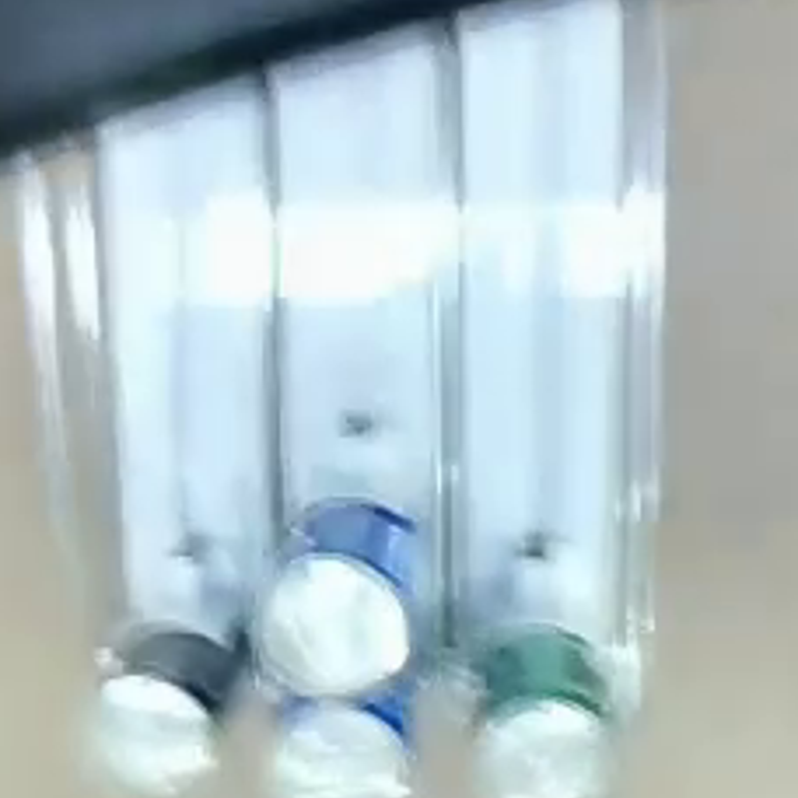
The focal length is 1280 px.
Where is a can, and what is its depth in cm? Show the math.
Location: (334, 624)
Edge pixels: (265, 597), (411, 602)
Size in pixels = sqrt((411 - 265)**2 + (602 - 597)**2) = 146 px
True size ~ 4.9 cm
Distance = focal length * true size / size in pixels = 1280 * 4.9 / 146 = 43.0 cm
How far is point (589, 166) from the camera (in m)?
0.508
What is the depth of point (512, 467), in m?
0.544
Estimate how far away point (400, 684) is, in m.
0.453
